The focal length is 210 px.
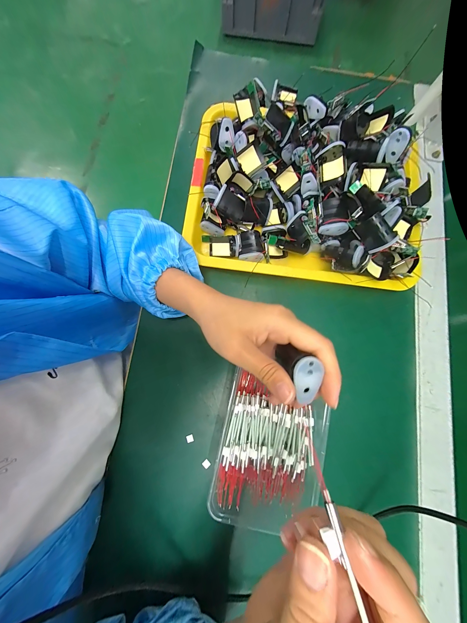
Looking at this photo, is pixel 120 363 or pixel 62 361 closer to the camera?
pixel 62 361

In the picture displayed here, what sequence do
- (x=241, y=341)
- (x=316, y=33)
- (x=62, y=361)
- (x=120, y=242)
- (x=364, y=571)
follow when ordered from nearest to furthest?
(x=364, y=571) → (x=241, y=341) → (x=62, y=361) → (x=120, y=242) → (x=316, y=33)

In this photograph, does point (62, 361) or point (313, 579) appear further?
point (62, 361)

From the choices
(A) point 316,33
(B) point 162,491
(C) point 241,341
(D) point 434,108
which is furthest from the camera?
(A) point 316,33

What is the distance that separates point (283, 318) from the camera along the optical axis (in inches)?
6.39

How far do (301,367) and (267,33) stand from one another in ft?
6.813

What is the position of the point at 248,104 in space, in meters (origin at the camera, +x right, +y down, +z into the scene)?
(0.021, -0.292, 0.303)

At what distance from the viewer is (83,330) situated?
243 millimetres

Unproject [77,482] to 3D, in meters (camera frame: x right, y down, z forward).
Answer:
(-0.146, 0.161, 0.202)

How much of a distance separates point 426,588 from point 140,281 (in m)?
0.489

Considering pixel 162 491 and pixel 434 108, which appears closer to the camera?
pixel 162 491

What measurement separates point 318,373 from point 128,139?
171.1 cm

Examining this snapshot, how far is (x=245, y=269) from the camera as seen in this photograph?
29.0 cm

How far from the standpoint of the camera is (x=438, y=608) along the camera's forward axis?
0.251 m

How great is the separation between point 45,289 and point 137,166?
149.1 centimetres

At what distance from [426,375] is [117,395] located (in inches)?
16.25

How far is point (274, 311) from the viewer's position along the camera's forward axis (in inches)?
6.52

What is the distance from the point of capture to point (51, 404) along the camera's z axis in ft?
0.668

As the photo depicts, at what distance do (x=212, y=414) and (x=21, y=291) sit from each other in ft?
0.799

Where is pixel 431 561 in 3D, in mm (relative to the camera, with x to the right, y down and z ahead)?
(241, 304, 261)

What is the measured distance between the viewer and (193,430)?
281mm

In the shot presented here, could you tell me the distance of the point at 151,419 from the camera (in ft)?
0.931

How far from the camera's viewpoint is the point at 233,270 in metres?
0.292
